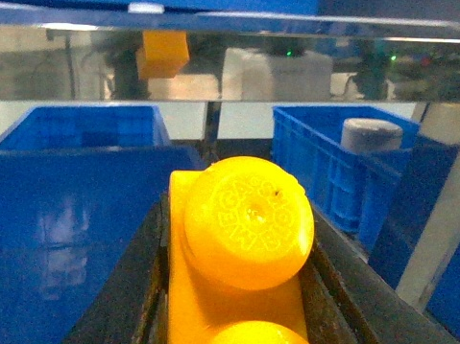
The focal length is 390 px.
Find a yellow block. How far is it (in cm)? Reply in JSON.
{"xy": [242, 219], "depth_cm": 7.0}
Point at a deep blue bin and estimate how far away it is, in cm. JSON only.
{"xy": [5, 253], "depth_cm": 61.8}
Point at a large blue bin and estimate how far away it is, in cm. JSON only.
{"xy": [308, 150], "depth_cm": 90.8}
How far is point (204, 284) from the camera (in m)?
0.07
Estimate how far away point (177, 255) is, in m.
0.08
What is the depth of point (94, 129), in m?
1.07
